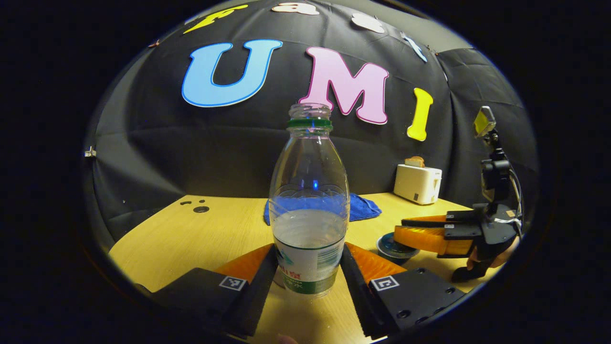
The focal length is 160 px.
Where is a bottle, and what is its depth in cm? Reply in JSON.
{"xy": [308, 189], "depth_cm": 9.5}
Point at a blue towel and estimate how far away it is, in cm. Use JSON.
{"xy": [365, 210], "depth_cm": 44.3}
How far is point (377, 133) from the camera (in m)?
0.539
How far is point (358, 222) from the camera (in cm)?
39.7
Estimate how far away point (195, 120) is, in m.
0.362
